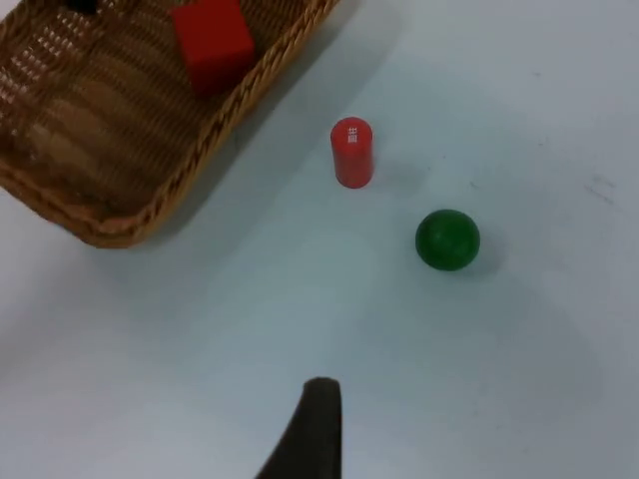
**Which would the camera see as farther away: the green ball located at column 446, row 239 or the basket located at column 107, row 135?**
The basket

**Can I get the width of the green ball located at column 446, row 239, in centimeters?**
About 4.4 cm

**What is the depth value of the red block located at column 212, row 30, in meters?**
About 0.461 m

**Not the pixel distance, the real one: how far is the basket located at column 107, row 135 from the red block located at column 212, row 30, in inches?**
About 4.9 in

